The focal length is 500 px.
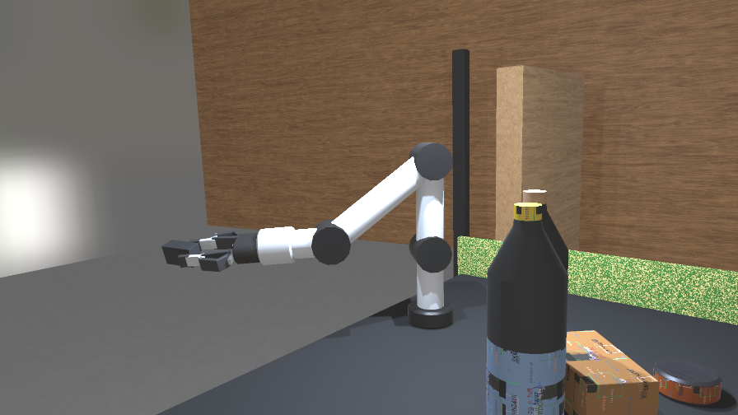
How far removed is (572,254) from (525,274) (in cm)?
70.4

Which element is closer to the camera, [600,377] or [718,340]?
[600,377]

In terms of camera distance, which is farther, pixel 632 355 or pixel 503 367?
pixel 632 355

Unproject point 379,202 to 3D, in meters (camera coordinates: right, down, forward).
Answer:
(0.019, -0.009, 0.944)

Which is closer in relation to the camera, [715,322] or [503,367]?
[503,367]

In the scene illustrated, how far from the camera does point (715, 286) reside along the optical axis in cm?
98.9

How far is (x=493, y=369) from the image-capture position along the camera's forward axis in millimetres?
570

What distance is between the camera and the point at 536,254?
0.537 meters

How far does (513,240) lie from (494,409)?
19.8cm

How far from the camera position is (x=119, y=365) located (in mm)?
2281

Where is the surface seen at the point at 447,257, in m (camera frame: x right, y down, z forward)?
(0.155, 0.098, 0.986)

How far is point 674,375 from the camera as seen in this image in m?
0.719

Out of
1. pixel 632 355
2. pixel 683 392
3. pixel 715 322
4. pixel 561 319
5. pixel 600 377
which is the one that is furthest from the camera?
pixel 715 322

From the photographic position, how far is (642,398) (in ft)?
2.100

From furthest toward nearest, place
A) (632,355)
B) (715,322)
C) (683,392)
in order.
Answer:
(715,322) > (632,355) > (683,392)

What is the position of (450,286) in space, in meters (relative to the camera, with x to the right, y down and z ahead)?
(0.207, 0.199, 1.267)

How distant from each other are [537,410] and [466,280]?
0.766 meters

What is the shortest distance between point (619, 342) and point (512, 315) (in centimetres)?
49.6

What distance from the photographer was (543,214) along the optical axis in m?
0.653

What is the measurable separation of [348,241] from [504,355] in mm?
421

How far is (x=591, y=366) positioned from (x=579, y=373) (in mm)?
29

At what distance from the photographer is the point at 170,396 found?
1994 millimetres

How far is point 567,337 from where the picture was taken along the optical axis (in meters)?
0.777
